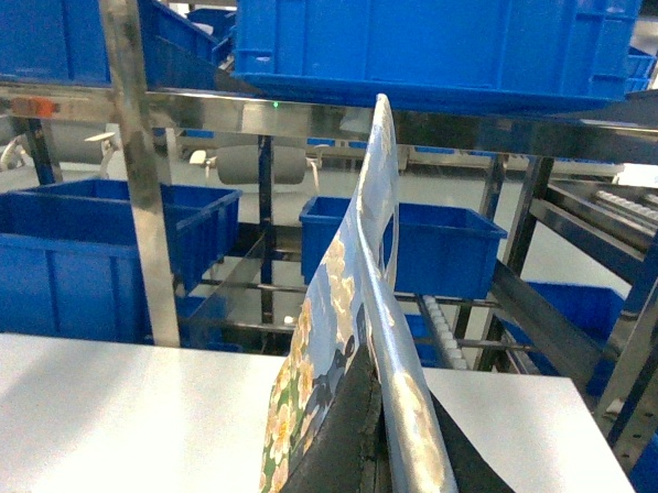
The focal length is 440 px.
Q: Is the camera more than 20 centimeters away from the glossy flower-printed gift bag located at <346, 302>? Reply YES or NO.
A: NO
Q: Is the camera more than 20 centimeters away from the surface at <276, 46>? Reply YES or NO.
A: YES
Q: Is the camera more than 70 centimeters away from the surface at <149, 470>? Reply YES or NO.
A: NO
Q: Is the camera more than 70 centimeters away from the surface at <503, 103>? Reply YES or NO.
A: NO
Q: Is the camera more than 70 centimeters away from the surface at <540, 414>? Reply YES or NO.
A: NO
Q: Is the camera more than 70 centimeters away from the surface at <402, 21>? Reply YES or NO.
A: NO
